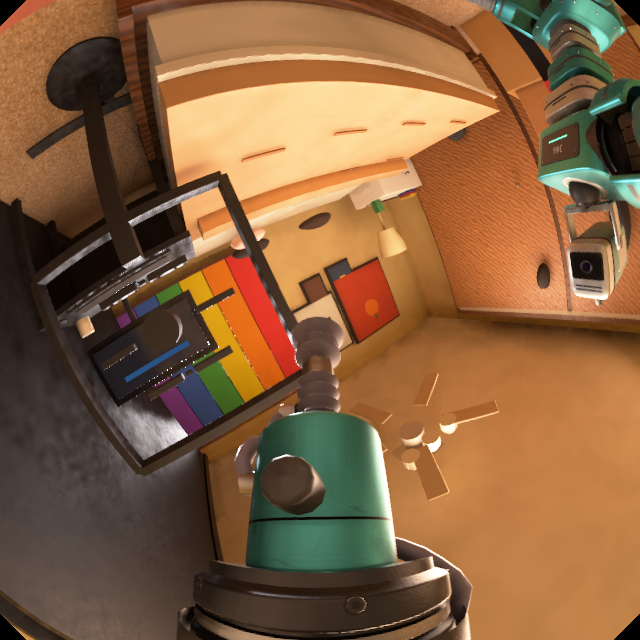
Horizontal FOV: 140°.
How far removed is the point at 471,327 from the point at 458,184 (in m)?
1.75

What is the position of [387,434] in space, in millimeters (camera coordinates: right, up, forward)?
(562, -953, 1987)

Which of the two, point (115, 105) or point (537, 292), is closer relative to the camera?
point (115, 105)

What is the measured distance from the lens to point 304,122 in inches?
24.99

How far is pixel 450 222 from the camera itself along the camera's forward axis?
7.266 ft

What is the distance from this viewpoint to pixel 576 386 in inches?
49.56

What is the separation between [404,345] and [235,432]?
2353 mm

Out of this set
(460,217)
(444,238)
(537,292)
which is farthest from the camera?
(444,238)

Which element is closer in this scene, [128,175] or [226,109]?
[226,109]

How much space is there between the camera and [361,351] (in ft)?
10.73

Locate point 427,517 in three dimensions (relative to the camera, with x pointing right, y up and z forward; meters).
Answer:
(0.629, -1.156, 1.135)

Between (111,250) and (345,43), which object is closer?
(345,43)

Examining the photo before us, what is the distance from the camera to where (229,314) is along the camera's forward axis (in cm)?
247.4

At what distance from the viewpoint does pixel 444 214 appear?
2224 mm

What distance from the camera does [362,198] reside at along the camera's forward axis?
2.32m

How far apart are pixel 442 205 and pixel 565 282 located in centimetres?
135.8

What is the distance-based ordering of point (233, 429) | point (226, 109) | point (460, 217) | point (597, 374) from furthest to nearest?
1. point (233, 429)
2. point (460, 217)
3. point (597, 374)
4. point (226, 109)

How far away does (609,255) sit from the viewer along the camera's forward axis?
0.757ft

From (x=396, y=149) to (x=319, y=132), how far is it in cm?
77.7

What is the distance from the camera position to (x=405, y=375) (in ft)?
8.77

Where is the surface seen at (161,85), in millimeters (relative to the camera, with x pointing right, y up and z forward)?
(-315, 467, 300)

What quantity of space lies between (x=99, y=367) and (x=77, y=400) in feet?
1.06

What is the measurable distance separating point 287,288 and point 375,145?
75.60 inches
